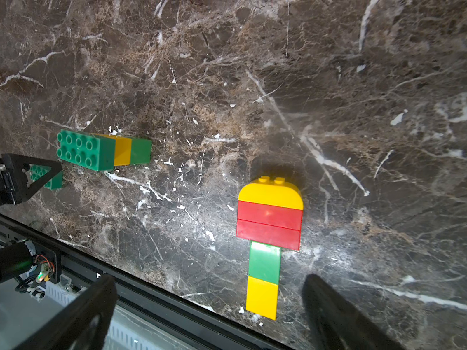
Side to side, the width of the green brick at (86, 150) is about 3.3cm.
The estimated width of the yellow brick at (261, 289) is 3.2cm.
The distance separating the green brick at (86, 150) and the yellow brick at (261, 289) is roughly 23.0cm.
The scene depth at the yellow brick at (261, 289) is 21.0cm.
